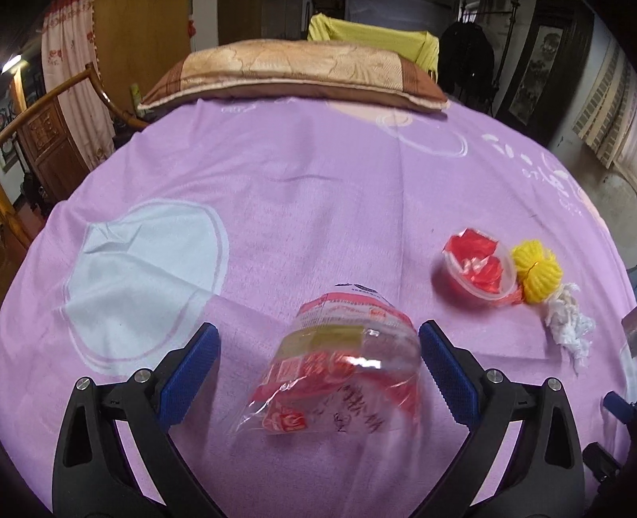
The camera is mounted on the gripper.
| the tan pillow at pixel 295,76 to the spot at pixel 381,233 straight line | 33.2 centimetres |
| nearest pick (the tan pillow at pixel 295,76, the spot at pixel 207,172) | the spot at pixel 207,172 |
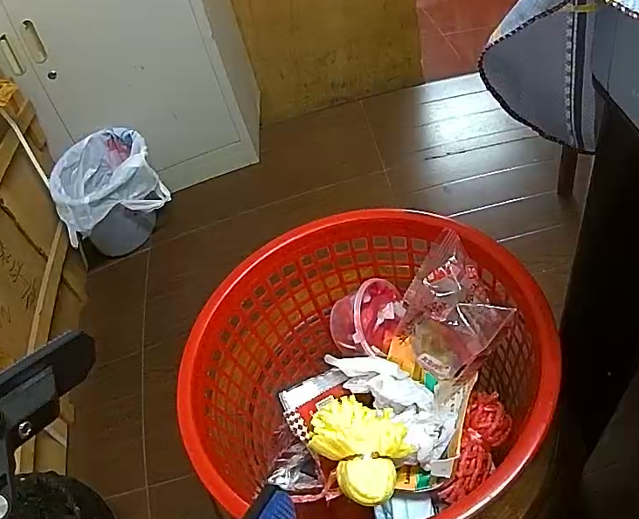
| the spot at pixel 245,283 to the yellow wad at pixel 357,446 straight line | 12.2 centimetres |
| nearest pick (the spot at pixel 294,11, the yellow wad at pixel 357,446) | the yellow wad at pixel 357,446 |
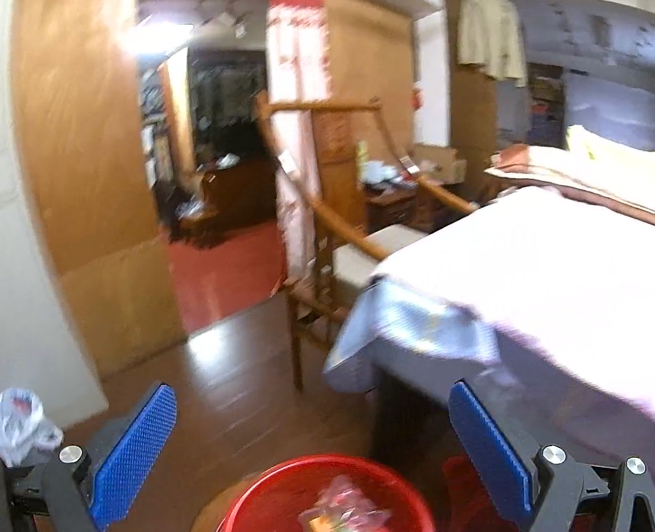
| the red basket at pixel 252,518 to the spot at pixel 502,115 straight line | 286.4 centimetres |
| nearest pick (the spot at pixel 502,115, the spot at pixel 331,335) | the spot at pixel 331,335 |
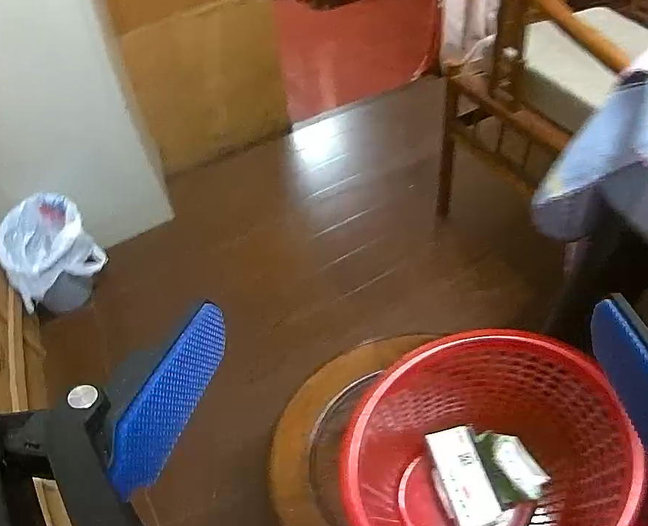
| the round wooden stool at pixel 298,475 to the wooden chair at pixel 519,56 straight line | 70.6 centimetres |
| nearest pick (the round wooden stool at pixel 298,475, the small bin at pixel 45,247) | the round wooden stool |
